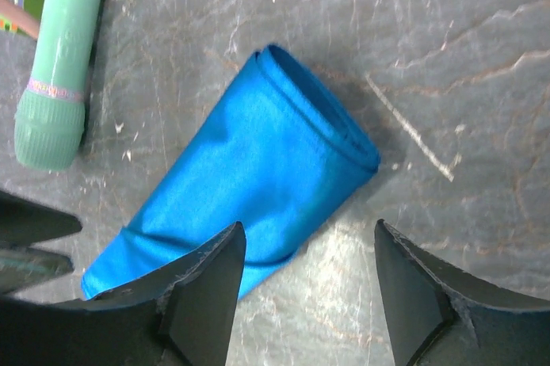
The off-center distance of the cloth at pixel (278, 158) from the gripper centerline is 1.5 centimeters left.
Along where the gripper points, the separation between its tips and the cloth at pixel (278, 158) is 3.8 centimeters.
